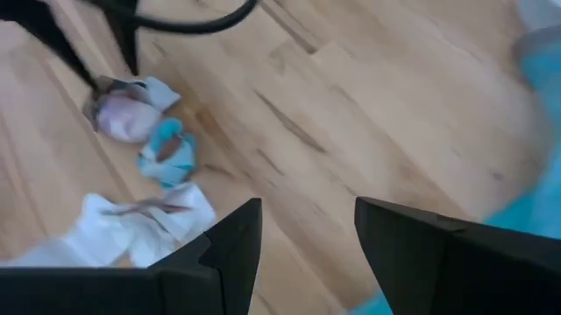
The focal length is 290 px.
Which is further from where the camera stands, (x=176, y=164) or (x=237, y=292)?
(x=176, y=164)

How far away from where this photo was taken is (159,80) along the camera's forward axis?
0.295 meters

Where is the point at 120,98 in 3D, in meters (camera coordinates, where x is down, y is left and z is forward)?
(-0.055, 0.145, 0.254)

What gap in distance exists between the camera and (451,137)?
0.273 meters

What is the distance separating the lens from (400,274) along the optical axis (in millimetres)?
71

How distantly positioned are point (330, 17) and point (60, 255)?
34.5cm

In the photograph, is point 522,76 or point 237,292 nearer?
point 237,292

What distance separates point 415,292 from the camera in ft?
0.212

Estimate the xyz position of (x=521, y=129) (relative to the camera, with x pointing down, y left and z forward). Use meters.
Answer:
(-0.029, -0.235, 0.275)

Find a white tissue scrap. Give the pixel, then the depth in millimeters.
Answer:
[140, 223], 239 millimeters

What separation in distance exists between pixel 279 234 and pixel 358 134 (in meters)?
0.121

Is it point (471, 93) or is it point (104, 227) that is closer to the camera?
point (104, 227)

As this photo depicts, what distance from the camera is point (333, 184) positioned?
261mm

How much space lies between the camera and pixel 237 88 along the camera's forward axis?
0.291 meters

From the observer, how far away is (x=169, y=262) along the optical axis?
0.063 m

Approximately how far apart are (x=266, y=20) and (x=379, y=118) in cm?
16.5

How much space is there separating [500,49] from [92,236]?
1.442 ft

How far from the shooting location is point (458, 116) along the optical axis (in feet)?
0.917
